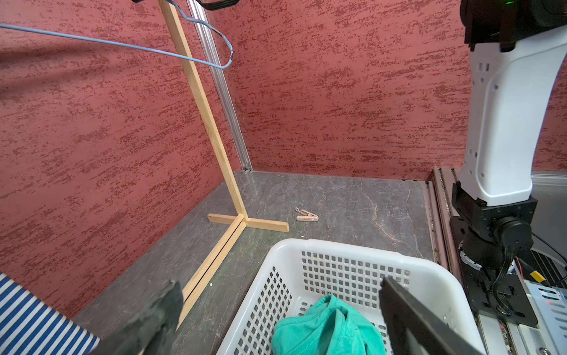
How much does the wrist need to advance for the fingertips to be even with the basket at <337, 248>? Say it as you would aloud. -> Seven inches.
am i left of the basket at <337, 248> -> Yes.
